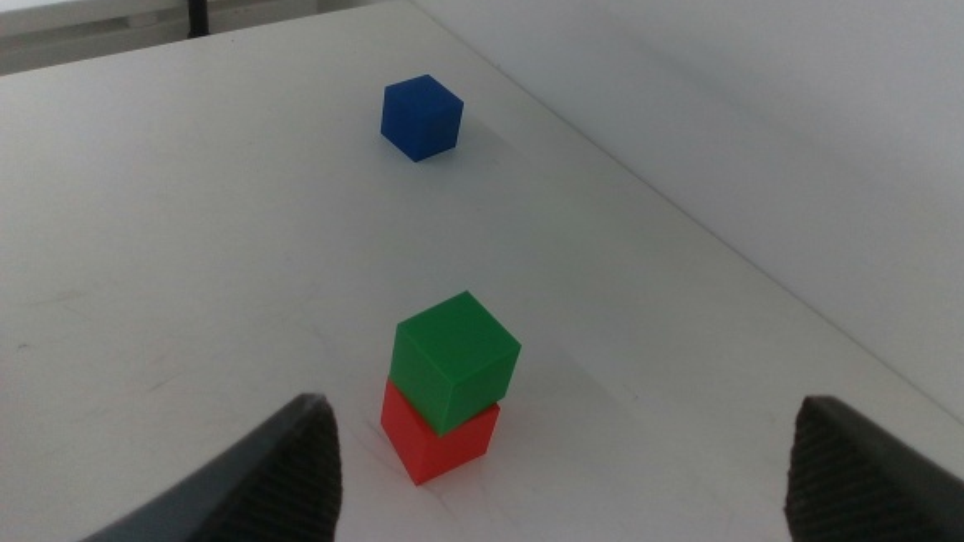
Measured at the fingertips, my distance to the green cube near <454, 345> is 0.300 meters.
